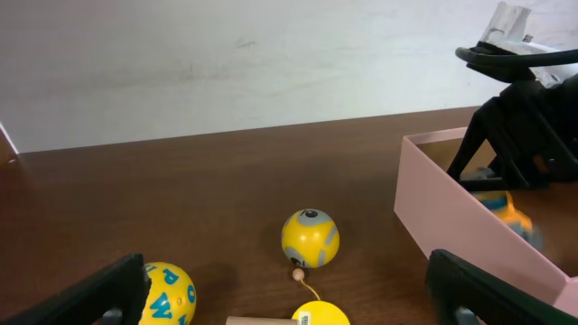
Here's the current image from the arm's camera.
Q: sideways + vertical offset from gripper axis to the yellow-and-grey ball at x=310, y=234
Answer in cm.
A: right by 1.8 cm, then down by 10.4 cm
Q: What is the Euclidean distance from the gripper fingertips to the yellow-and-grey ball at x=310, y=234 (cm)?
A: roughly 17.6 cm
